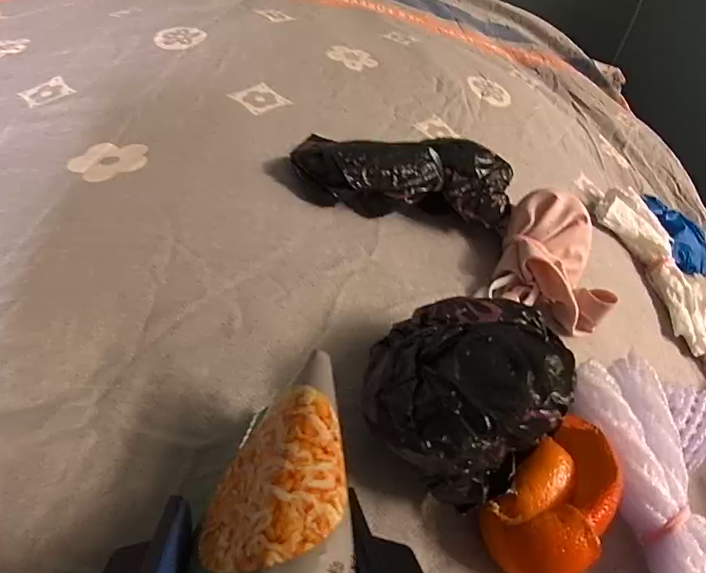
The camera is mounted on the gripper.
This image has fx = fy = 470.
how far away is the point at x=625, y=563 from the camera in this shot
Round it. 0.15 m
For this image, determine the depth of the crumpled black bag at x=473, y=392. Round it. 0.13 m
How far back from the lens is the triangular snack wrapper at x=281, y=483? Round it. 0.09 m
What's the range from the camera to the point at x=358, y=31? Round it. 0.46 m
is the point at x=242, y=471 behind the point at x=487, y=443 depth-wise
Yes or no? No
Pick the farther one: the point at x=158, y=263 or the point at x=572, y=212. The point at x=572, y=212
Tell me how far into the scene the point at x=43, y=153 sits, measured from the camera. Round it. 0.23 m
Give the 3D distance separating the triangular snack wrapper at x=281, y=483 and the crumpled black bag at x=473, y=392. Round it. 0.06 m
